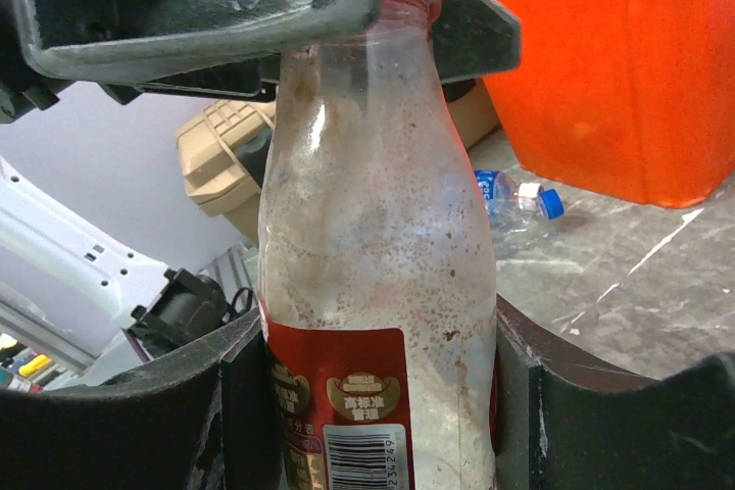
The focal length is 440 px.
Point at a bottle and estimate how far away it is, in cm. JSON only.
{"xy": [377, 267], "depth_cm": 9.4}
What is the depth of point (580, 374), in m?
0.08
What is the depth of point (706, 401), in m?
0.04
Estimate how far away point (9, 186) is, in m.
0.39
